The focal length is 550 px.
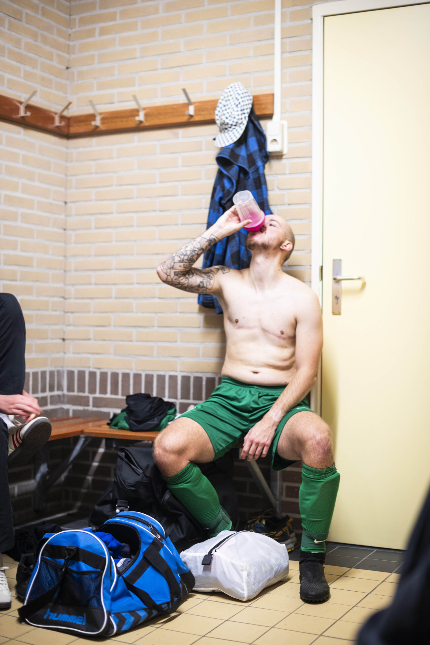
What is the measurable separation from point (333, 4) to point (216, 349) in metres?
1.79

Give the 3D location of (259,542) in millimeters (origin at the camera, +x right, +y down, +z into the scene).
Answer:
(167, 825, 2074)

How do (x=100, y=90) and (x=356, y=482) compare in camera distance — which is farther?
(x=100, y=90)

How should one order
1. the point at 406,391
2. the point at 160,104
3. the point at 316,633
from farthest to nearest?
the point at 160,104 → the point at 406,391 → the point at 316,633

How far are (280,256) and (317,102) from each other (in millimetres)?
797

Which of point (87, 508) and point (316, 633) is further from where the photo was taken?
point (87, 508)

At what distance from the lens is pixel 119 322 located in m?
3.14

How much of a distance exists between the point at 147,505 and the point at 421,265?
161 cm

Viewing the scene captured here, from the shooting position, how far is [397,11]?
2.58 metres

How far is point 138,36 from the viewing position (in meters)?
3.10

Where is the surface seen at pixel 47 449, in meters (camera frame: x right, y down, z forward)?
(-0.88, 0.66, 2.90)

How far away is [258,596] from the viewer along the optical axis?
202 cm

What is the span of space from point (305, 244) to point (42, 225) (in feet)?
4.87

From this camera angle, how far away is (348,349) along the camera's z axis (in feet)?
8.70

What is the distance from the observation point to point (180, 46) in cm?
301

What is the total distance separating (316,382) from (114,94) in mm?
1966

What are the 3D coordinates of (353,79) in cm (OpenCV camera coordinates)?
(66, -116, 266)

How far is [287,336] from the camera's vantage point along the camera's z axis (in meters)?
2.48

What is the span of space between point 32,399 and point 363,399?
1488 millimetres

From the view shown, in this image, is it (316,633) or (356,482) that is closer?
(316,633)

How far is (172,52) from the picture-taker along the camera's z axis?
3.03 metres

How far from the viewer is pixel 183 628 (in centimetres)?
177

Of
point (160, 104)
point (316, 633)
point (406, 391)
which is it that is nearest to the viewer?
point (316, 633)
